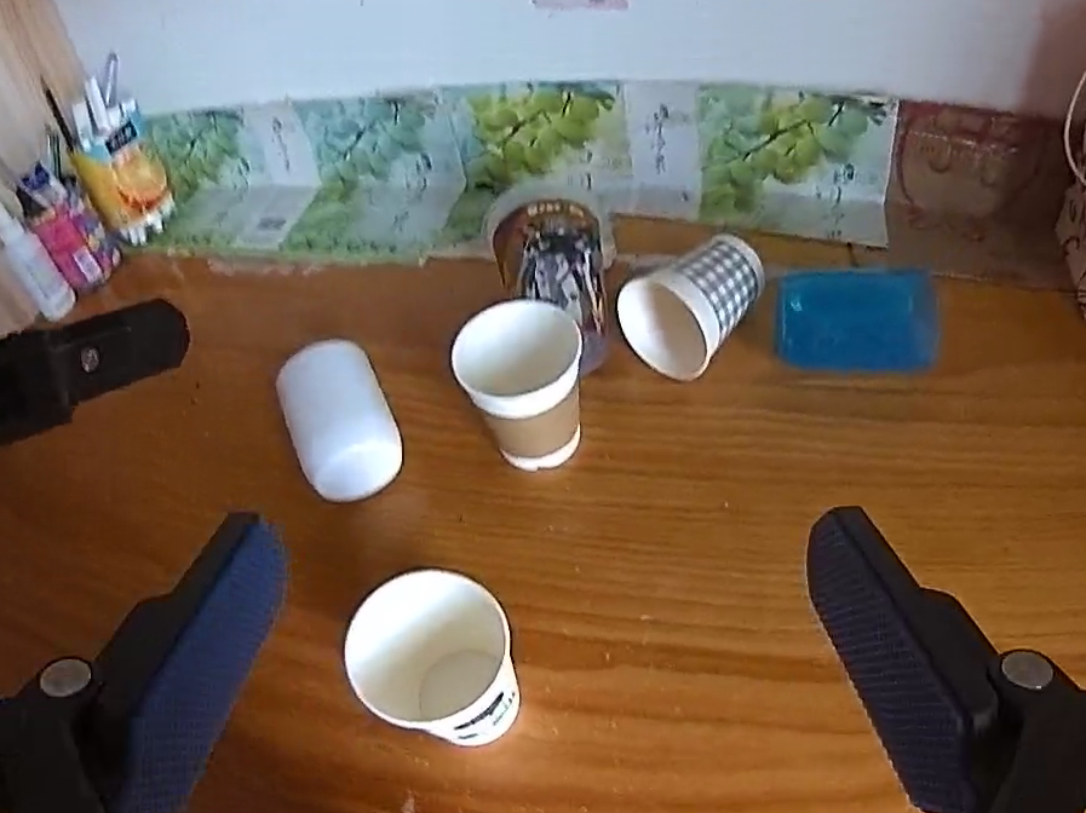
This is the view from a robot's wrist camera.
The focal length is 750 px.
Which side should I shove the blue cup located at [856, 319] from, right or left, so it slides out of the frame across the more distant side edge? right
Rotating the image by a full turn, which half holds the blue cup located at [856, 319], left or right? right
